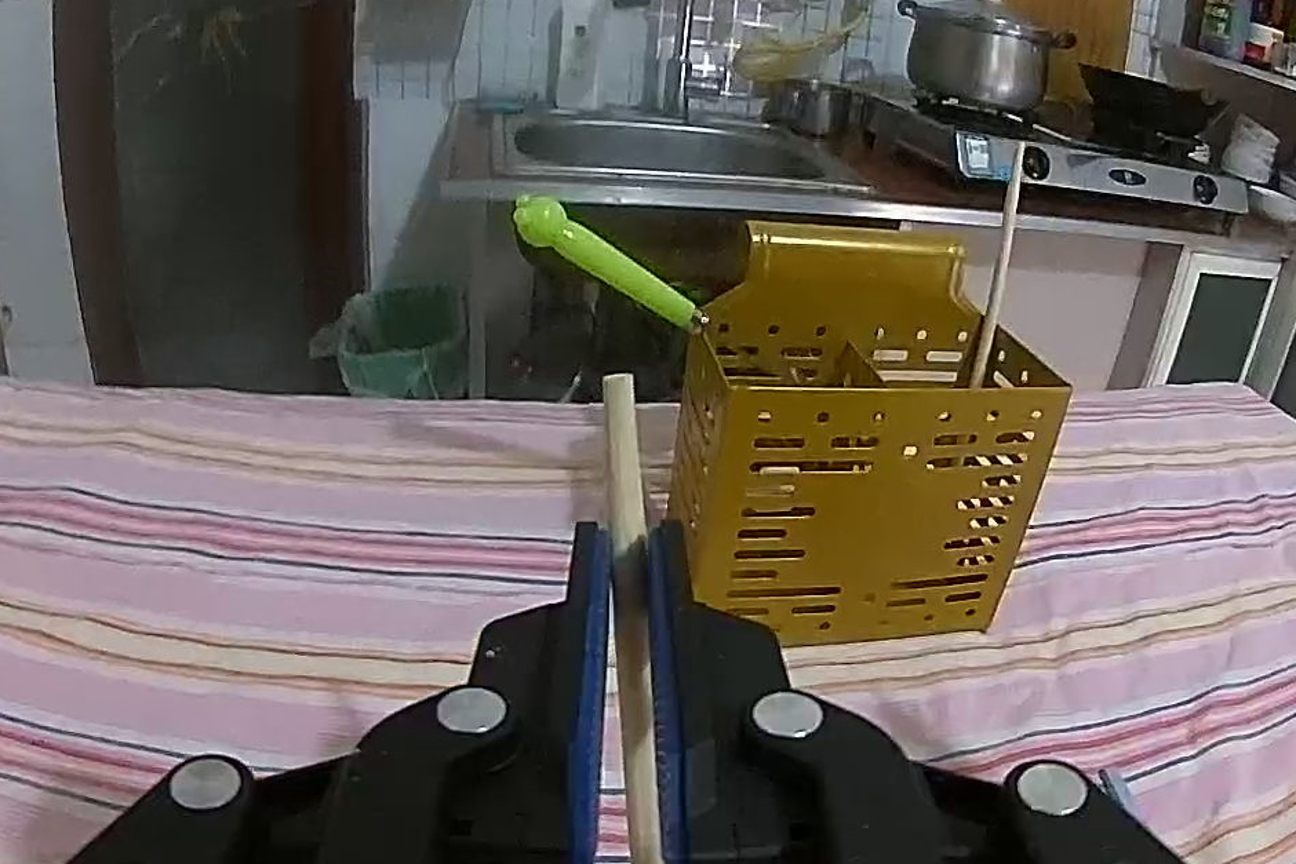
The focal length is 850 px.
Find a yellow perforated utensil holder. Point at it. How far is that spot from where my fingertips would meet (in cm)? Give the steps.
Where the fingertips would meet: pixel (625, 561), depth ~ 13.1 cm
Yellow perforated utensil holder: pixel (869, 482), depth ~ 31.9 cm
Ahead = object depth - fingertip depth = 31.9 - 13.1 = 18.8 cm
Right of the fingertips ~ 9.4 cm
Down from the fingertips ~ 2.1 cm
Total distance = sqrt(ahead**2 + right**2 + down**2) = sqrt(18.8**2 + 9.4**2 + 2.1**2) = 21.1 cm
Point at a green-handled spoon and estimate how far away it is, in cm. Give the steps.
Pixel: (614, 269)
Opposite edges: (514, 207), (700, 311)
Size in the image = sqrt((700 - 514)**2 + (311 - 207)**2) = 213 px
Physical size ~ 8.4 cm
Distance = focal length * physical size / size in the image = 850 * 8.4 / 213 = 33.5 cm
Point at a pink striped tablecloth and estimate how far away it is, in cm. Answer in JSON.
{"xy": [76, 607], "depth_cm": 30.7}
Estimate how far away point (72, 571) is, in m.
0.326
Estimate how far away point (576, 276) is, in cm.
119.3
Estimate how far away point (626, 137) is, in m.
1.294
